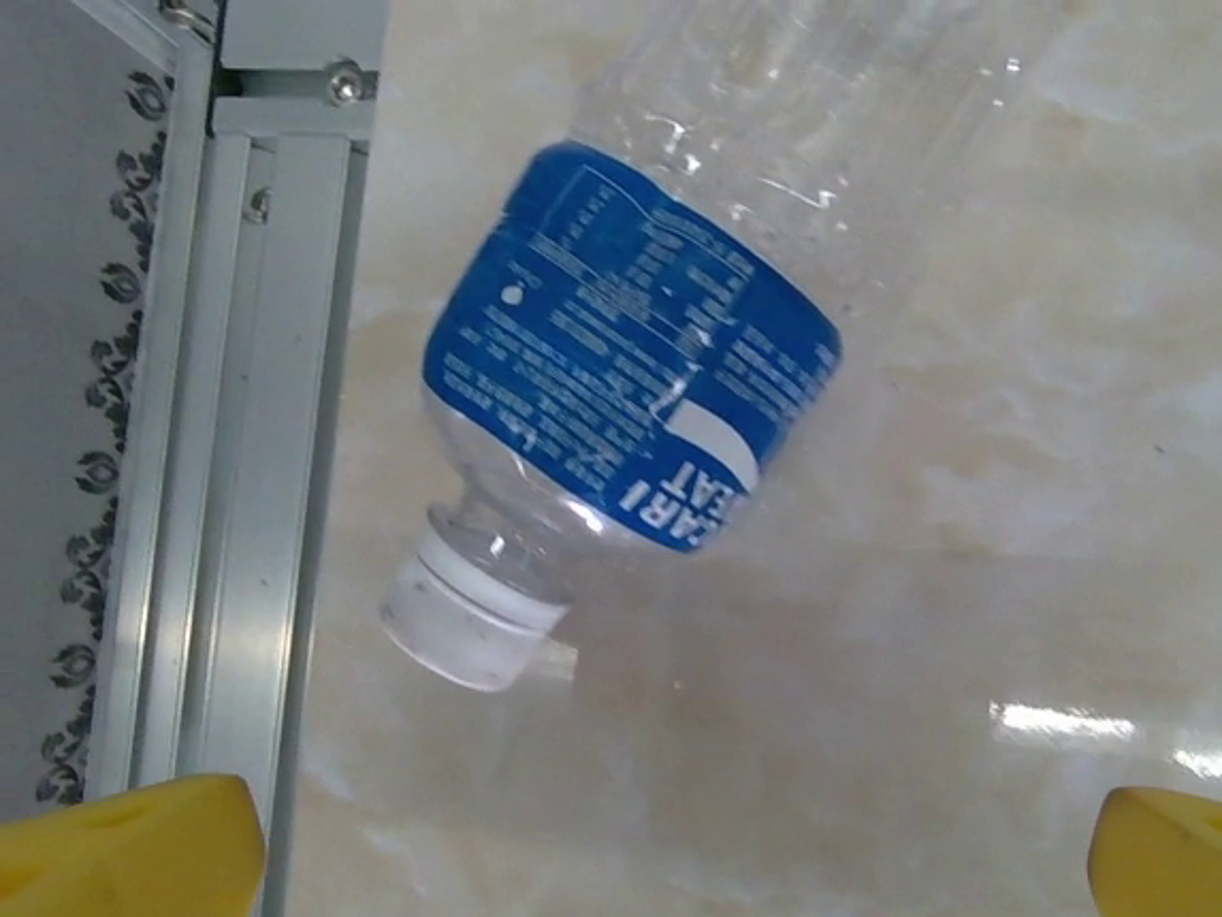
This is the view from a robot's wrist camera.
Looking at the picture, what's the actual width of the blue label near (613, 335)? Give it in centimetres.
5.8 cm
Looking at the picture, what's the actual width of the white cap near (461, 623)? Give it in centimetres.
2.0 cm
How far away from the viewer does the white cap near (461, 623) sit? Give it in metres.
0.146 m
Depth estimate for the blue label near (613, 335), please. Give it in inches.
5.0 in
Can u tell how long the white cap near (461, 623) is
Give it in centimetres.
2.9 cm
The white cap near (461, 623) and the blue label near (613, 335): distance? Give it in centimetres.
5.7 cm
